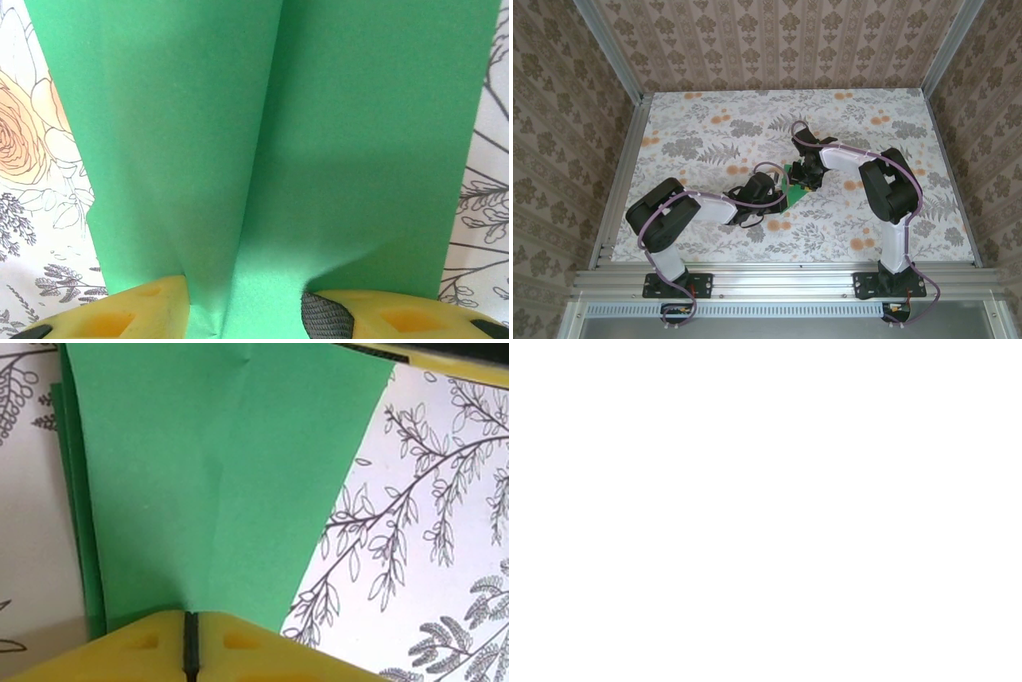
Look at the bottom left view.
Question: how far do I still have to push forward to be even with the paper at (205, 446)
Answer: Something like 0.021 m.

